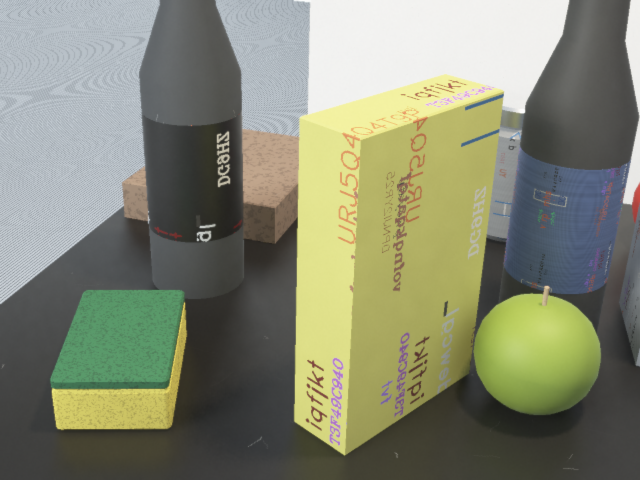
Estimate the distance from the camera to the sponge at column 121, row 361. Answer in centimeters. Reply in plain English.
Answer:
Along the camera's viewing axis, the sponge at column 121, row 361 is 44.4 centimeters out.
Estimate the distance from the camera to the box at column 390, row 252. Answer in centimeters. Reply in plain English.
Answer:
Along the camera's viewing axis, the box at column 390, row 252 is 40.1 centimeters out.
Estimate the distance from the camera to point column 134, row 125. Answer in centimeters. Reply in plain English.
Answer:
Along the camera's viewing axis, point column 134, row 125 is 324.5 centimeters out.
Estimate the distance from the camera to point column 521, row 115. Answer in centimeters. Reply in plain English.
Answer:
Along the camera's viewing axis, point column 521, row 115 is 59.8 centimeters out.
